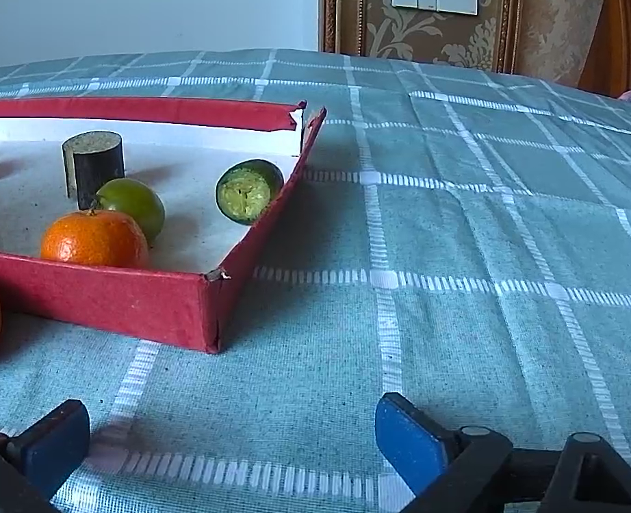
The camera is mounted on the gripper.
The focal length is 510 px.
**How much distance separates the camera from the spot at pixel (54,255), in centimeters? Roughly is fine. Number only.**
18

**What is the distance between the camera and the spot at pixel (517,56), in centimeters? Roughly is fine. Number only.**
95

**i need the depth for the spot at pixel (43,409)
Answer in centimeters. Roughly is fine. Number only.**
15

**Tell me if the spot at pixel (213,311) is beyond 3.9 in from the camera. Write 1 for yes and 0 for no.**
1

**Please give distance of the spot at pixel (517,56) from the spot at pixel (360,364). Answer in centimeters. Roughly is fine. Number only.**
98

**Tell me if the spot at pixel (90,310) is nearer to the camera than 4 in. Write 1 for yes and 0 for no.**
0

